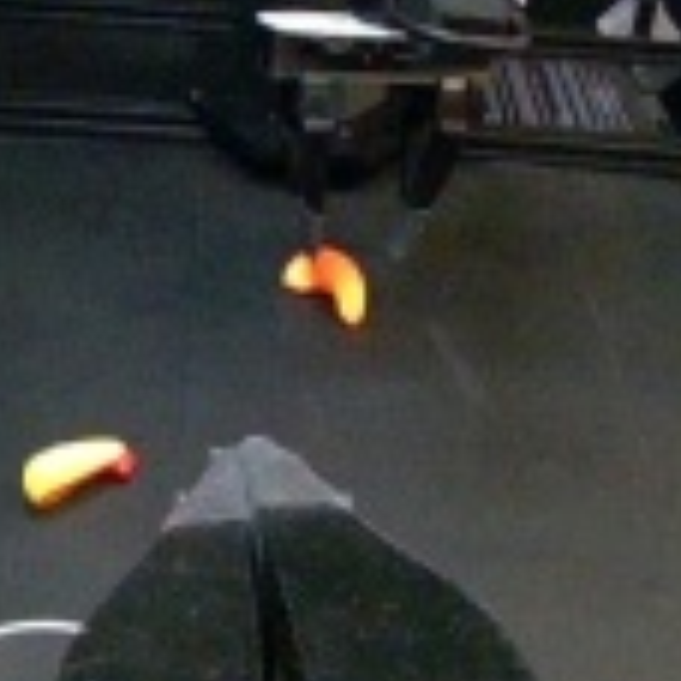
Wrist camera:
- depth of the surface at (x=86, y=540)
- 53.2 centimeters
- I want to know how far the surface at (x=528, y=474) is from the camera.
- 60.5 centimeters
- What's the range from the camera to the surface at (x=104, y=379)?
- 62.0 centimeters
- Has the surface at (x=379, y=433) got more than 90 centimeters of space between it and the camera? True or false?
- false
